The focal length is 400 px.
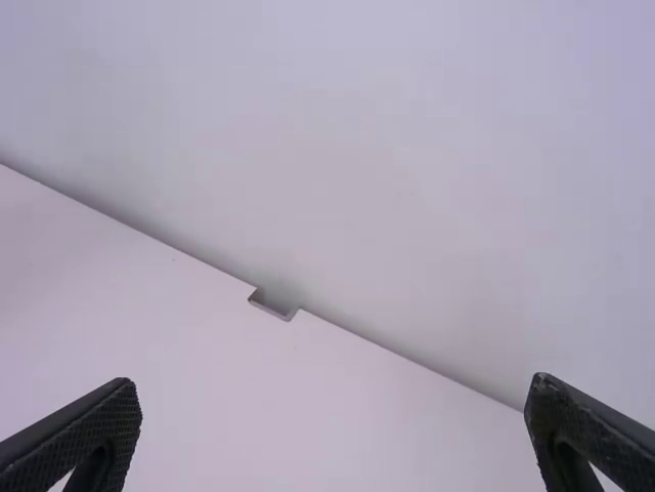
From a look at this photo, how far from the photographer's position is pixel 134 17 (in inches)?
17.98

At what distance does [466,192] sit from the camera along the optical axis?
40.3 cm

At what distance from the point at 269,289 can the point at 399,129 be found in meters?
0.293

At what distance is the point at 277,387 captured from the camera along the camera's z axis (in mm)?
436

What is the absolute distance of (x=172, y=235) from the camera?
0.603 metres

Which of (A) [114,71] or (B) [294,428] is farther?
(A) [114,71]

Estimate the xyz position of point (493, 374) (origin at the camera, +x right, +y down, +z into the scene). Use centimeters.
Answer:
(20.4, 15.3, 49.4)

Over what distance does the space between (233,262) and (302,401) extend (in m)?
0.234

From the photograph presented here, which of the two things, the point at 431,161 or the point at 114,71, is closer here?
the point at 431,161

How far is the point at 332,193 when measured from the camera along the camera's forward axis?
464mm

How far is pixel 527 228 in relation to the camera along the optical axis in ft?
1.300

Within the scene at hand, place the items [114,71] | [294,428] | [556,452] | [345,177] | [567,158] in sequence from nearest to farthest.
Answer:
[556,452]
[567,158]
[294,428]
[345,177]
[114,71]

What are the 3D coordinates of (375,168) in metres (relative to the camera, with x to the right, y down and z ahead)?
(0.049, -0.088, 0.429)

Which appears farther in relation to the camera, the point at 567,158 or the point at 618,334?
the point at 618,334

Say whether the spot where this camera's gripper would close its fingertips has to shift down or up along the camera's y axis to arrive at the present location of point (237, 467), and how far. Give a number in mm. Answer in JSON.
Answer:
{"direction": "down", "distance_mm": 161}

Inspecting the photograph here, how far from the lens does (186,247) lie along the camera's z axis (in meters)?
0.603

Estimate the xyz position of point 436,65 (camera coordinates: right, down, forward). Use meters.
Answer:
(0.097, -0.168, 0.361)

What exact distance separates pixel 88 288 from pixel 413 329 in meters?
0.405

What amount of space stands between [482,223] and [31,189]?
2.140ft

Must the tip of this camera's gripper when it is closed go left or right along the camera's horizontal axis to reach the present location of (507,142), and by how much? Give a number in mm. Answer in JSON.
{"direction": "right", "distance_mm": 164}

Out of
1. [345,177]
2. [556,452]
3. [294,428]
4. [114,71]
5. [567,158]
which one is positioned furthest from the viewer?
[114,71]

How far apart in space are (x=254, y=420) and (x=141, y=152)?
0.386m

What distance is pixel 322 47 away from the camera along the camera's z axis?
0.392m

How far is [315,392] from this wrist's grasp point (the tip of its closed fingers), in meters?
0.367

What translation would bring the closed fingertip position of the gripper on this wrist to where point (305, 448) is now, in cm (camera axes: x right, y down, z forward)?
(-2.3, 15.7, 29.4)

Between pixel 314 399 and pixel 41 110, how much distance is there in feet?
1.872

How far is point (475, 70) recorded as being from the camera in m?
0.351
